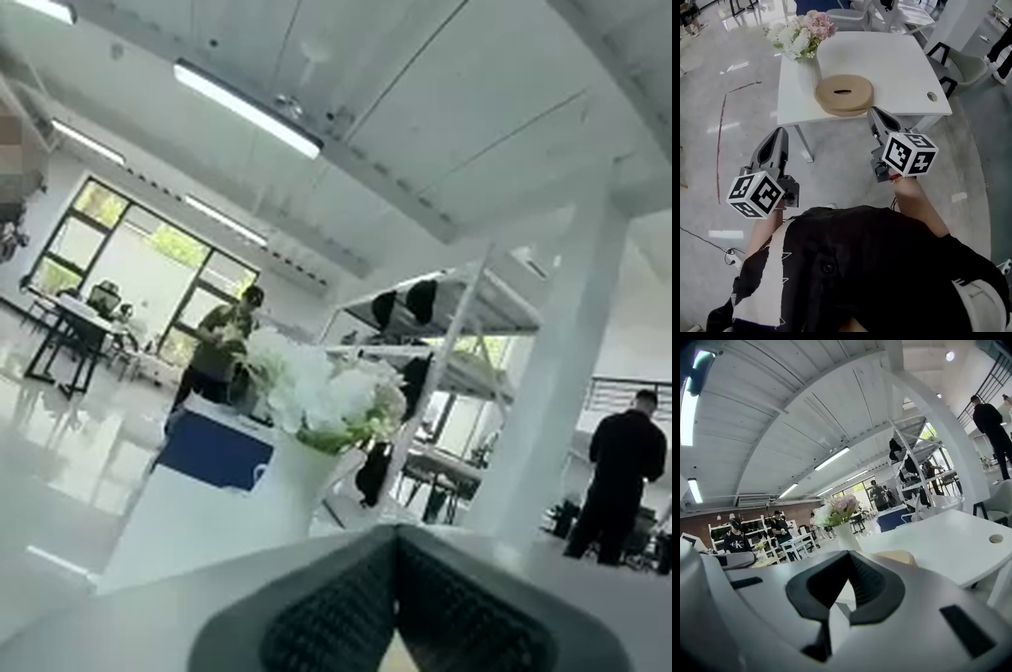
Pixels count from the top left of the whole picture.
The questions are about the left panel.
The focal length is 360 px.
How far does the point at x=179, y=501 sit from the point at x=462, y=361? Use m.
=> Around 1.323 metres, point to point.
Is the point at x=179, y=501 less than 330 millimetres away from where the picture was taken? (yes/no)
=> No
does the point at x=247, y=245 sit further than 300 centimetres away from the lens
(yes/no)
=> Yes
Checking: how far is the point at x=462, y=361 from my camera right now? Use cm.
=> It's about 160.3 centimetres away.
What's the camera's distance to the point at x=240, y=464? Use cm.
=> 198.3 centimetres, roughly.
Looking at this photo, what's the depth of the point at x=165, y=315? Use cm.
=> The depth is 450.7 centimetres.
